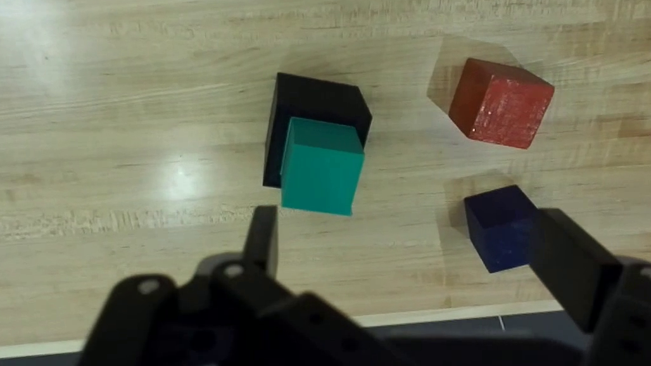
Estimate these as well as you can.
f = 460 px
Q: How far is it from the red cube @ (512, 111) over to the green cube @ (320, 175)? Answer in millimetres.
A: Straight line: 158 mm.
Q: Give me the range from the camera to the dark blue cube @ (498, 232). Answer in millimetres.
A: About 396 mm.
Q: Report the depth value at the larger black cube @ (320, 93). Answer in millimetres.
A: The larger black cube @ (320, 93) sits about 339 mm away.
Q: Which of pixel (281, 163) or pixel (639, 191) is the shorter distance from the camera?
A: Pixel (281, 163) is in front.
